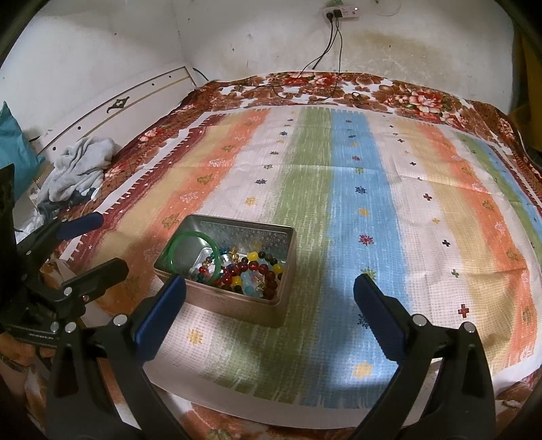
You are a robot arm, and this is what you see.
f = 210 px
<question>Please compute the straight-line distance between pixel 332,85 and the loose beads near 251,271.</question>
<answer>98.0 cm</answer>
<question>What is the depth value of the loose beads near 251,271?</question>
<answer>25.7 cm</answer>
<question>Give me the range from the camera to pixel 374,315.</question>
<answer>8.2 cm</answer>
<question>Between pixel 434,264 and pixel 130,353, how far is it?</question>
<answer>32.8 cm</answer>
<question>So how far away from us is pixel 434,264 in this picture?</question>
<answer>22.2 cm</answer>
